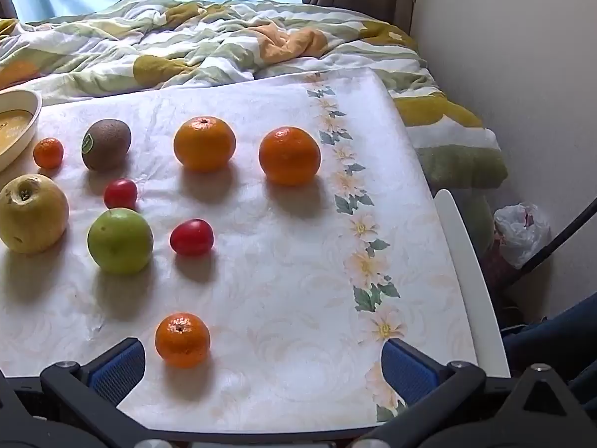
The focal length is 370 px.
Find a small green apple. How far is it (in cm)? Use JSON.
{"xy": [119, 238], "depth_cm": 25.5}
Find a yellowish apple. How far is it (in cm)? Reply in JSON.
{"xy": [30, 213], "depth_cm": 25.9}
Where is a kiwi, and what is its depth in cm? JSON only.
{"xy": [107, 139], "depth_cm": 32.8}
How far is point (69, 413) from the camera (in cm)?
6.7
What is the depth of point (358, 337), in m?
0.25
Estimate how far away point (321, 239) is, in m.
0.30
